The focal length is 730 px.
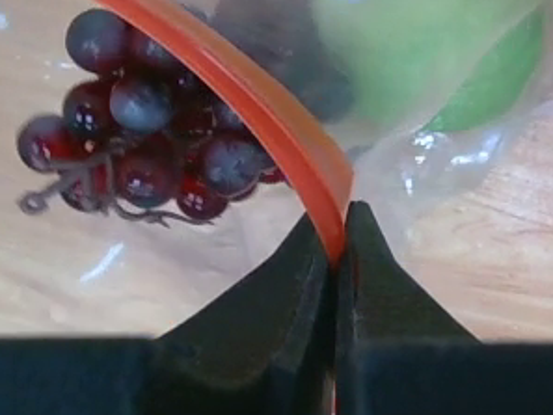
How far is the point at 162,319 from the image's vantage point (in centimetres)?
40.5

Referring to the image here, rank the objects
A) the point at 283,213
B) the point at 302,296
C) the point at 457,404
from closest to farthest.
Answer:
1. the point at 457,404
2. the point at 302,296
3. the point at 283,213

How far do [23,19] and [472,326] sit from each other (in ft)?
0.907

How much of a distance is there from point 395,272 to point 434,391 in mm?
72

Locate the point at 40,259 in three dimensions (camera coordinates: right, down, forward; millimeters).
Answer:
(-125, 27, 412)

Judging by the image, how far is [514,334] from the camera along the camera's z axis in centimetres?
36.4

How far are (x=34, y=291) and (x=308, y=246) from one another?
1.087 ft

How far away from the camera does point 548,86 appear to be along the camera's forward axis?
1.074 feet

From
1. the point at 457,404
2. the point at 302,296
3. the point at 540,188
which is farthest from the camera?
the point at 540,188

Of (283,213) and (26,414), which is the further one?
(283,213)

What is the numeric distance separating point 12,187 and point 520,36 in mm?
272

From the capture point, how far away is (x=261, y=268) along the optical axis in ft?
0.350

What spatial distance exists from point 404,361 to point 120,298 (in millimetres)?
386

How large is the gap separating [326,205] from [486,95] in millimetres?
203

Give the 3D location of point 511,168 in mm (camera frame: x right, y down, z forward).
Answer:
(114, -19, 342)

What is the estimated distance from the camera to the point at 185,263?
0.393 metres

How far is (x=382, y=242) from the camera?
118 mm

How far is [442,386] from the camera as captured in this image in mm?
32

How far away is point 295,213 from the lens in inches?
14.69

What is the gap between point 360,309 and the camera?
0.294 feet

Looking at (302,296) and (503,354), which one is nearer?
(503,354)

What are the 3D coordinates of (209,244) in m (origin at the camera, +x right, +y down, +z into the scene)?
(-0.033, 0.018, 0.387)
